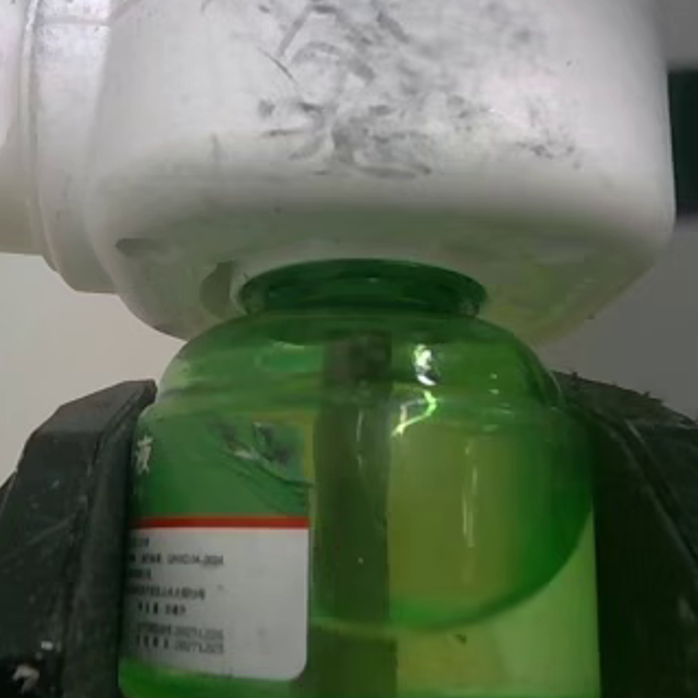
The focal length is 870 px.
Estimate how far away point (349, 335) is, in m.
0.071
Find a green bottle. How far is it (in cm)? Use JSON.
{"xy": [364, 554], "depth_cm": 6.6}
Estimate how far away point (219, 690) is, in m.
0.067
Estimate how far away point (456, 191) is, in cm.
6.2
